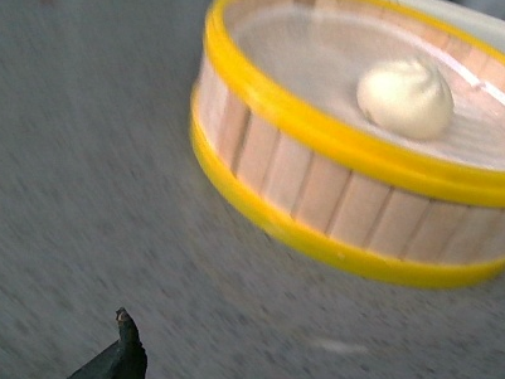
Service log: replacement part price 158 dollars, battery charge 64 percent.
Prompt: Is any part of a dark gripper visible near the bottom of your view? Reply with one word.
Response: Yes

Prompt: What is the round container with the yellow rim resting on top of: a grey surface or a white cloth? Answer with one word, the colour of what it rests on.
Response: Grey

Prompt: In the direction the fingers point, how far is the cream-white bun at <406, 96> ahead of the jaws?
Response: 20 centimetres

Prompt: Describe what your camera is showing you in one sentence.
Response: A cream-white bun sits in a round wooden-slat steamer basket with yellow rims on a grey surface, with a dark gripper tip at the lower left.

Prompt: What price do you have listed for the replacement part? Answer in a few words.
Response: 158 dollars

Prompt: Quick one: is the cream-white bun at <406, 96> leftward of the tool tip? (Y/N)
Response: N

